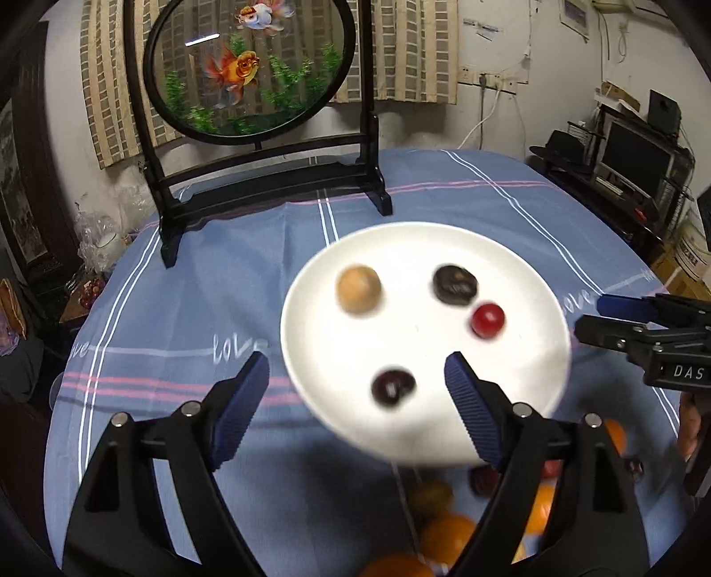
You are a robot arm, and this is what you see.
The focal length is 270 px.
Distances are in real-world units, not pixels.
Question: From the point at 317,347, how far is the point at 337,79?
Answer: Around 350 mm

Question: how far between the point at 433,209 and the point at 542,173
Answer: Around 1087 mm

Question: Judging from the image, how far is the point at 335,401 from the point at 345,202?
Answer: Around 326 mm

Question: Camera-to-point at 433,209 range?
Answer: Around 390 mm

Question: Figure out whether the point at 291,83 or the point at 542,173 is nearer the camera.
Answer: The point at 291,83

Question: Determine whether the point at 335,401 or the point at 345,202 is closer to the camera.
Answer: The point at 335,401

